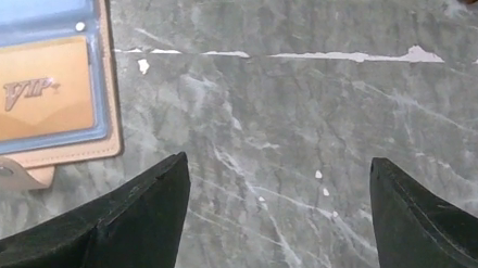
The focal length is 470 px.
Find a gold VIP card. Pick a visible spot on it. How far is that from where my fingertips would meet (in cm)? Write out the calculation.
Where the fingertips would meet: pixel (275, 170), depth ≈ 14.9 cm
Gold VIP card: pixel (19, 96), depth ≈ 27.2 cm
Ahead = object depth − fingertip depth = 27.2 − 14.9 = 12.3 cm
Right of the fingertips ≈ -15.4 cm
Down from the fingertips ≈ -2.7 cm
Distance = √(ahead² + right² + down²) = √(12.3² + (-15.4)² + (-2.7)²) = 19.9 cm
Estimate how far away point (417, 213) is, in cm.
9.7
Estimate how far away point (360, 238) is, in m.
0.268
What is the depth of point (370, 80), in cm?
27.7
